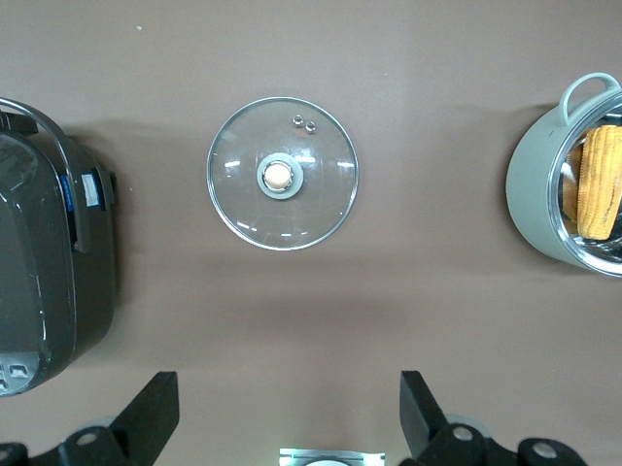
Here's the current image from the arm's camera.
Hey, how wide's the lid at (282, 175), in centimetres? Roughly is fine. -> 24 cm
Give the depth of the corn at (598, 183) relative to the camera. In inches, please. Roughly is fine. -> 20 in
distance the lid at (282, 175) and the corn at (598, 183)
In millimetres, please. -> 428 mm
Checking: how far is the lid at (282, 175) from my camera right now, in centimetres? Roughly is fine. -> 54 cm
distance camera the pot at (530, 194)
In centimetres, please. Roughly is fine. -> 51 cm
